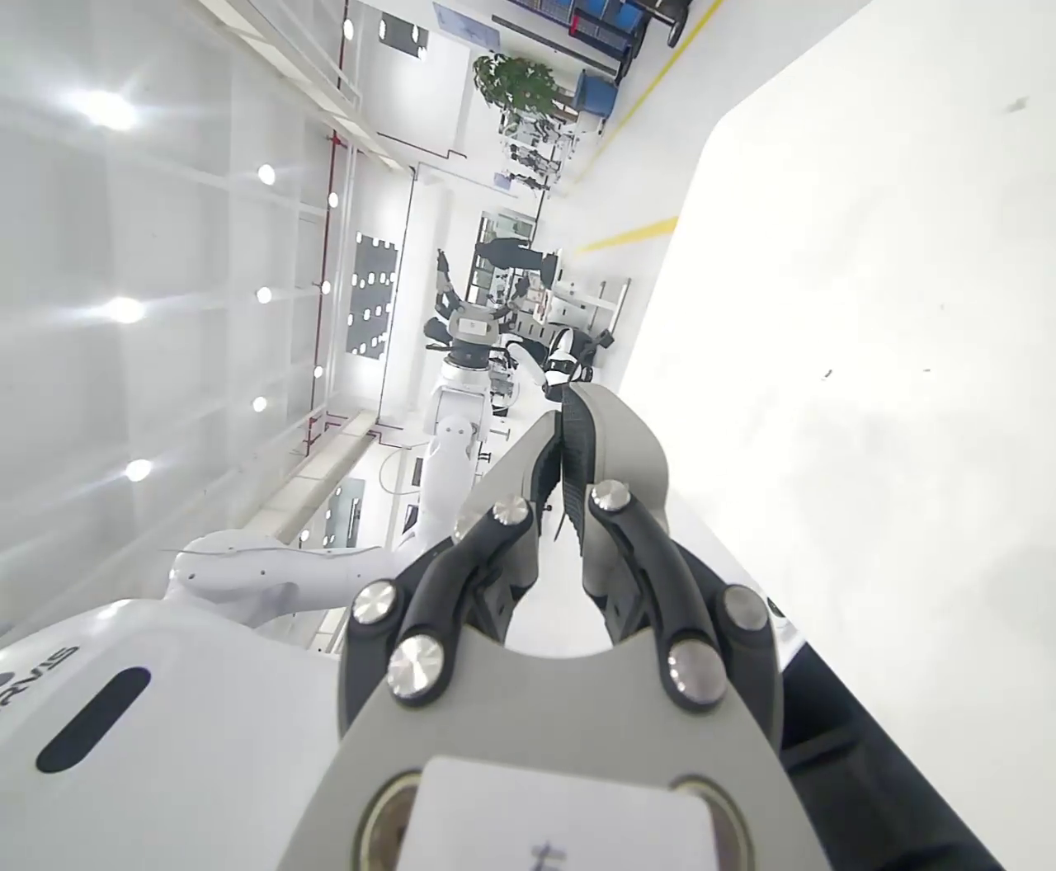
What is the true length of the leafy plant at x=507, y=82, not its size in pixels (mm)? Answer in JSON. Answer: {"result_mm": 1084}
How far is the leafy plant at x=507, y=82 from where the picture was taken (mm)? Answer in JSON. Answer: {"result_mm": 4514}
